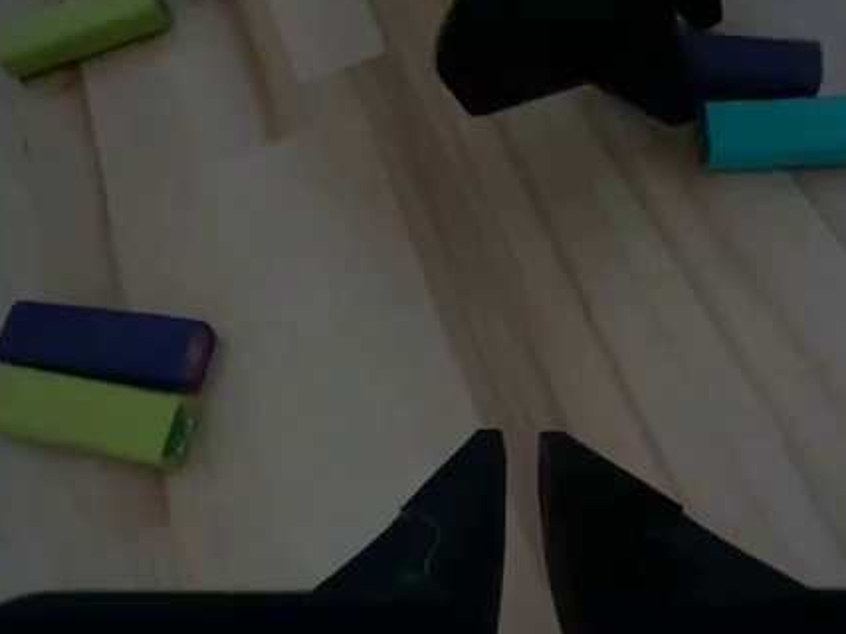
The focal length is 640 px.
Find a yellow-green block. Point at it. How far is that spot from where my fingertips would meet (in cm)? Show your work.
Where the fingertips would meet: pixel (523, 459), depth ≈ 10.9 cm
Yellow-green block: pixel (109, 421), depth ≈ 21.7 cm
Forward = object depth - fingertip depth = 21.7 - 10.9 = 10.8 cm
Right of the fingertips ≈ -13.0 cm
Down from the fingertips ≈ 0.6 cm
Straight-line distance = sqrt(forward^2 + right^2 + down^2) = sqrt(10.8^2 + (-13.0)^2 + 0.6^2) = 16.9 cm
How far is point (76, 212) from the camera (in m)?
0.27
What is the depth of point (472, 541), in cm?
6.7
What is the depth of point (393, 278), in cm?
24.1
